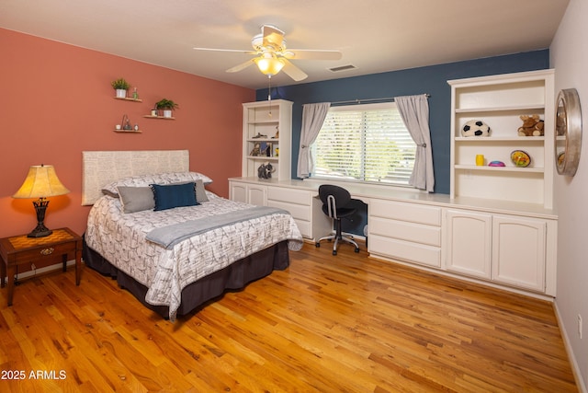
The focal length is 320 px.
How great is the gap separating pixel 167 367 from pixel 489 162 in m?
3.86

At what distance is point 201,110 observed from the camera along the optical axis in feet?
16.7

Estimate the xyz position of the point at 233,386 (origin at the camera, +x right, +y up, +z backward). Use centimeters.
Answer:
(-36, -113, -194)

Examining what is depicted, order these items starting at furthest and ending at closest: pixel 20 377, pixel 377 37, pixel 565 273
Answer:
pixel 377 37, pixel 565 273, pixel 20 377

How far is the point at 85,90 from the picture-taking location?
3766 mm

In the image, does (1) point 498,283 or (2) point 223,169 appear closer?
(1) point 498,283

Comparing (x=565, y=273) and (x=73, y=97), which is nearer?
(x=565, y=273)

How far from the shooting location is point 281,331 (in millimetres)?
2518

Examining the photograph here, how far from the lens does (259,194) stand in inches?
207

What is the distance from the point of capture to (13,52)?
10.6ft

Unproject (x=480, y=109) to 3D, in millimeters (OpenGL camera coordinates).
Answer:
(2059, 951, -3574)

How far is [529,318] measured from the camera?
8.98ft

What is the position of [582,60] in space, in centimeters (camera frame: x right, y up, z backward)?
(179, 84, -201)

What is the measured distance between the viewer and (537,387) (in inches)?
76.4

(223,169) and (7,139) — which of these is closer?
(7,139)

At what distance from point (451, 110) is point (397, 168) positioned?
1.11 meters

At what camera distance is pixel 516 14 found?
267cm

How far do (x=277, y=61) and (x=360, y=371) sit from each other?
2547 millimetres

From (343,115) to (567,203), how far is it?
3.20 m

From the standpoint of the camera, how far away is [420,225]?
12.2ft

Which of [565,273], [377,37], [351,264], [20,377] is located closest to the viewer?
[20,377]

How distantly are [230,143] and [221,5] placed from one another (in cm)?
320

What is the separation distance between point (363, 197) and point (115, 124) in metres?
3.25
